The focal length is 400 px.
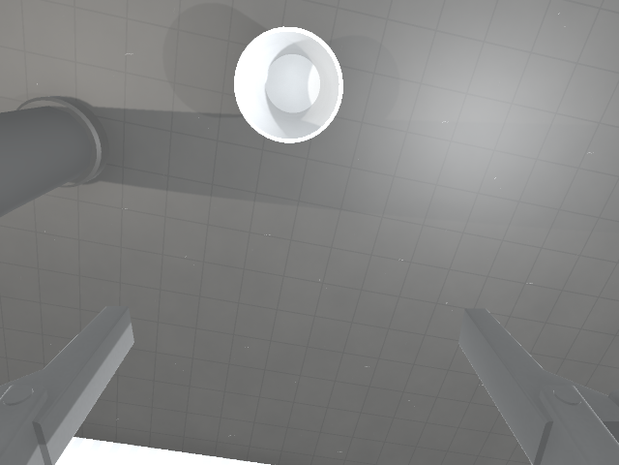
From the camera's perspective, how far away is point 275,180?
43.1 centimetres

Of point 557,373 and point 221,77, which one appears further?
point 557,373

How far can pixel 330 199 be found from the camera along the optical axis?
439 millimetres

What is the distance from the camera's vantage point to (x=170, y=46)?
1.250 ft

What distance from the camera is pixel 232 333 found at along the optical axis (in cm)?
50.6

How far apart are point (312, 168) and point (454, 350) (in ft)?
0.990

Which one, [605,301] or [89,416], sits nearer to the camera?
[605,301]

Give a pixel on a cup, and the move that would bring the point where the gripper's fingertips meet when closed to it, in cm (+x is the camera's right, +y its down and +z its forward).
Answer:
[288,84], offset (-1.7, -17.1, 28.0)

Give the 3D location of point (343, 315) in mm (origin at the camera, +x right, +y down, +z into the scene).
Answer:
(43, 103, 496)

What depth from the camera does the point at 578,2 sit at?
367 mm

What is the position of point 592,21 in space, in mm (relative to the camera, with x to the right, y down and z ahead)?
(265, -197, 373)

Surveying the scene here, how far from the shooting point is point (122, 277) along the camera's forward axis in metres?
0.476

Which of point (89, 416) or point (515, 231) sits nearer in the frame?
point (515, 231)

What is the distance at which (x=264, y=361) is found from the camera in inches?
20.59

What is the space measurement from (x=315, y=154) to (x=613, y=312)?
0.420 meters

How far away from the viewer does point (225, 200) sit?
43.9cm

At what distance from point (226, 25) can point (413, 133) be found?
0.210 meters

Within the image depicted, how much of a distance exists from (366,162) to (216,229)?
0.183 m
